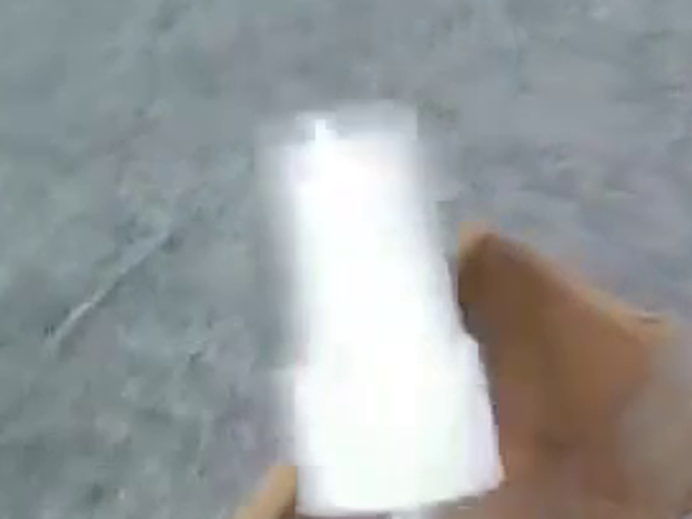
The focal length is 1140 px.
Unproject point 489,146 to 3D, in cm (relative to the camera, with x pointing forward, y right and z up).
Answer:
(25.6, 3.2, 2.5)

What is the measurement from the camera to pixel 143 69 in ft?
0.864

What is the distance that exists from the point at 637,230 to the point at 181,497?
114mm

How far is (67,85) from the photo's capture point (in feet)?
0.848

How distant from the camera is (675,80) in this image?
0.876 ft

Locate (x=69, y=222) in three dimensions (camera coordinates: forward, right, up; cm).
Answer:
(24.3, -5.6, 0.7)

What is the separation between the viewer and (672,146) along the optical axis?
26.0cm

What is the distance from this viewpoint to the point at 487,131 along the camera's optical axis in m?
0.258

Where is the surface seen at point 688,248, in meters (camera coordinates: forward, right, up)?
(0.250, 0.075, 0.003)

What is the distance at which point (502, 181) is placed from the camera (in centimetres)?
25.3

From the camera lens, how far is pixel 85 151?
9.89 inches

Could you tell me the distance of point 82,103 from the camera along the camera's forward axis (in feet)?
0.842

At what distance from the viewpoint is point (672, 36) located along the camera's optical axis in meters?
0.272
